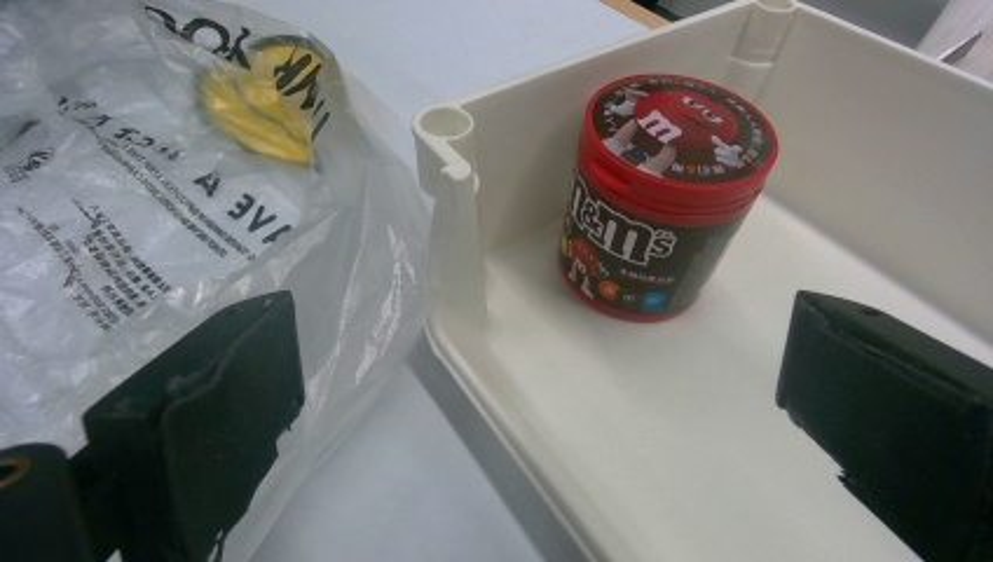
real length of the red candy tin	93 millimetres
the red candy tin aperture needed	57 millimetres
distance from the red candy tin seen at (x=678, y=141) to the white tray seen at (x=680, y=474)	110 millimetres
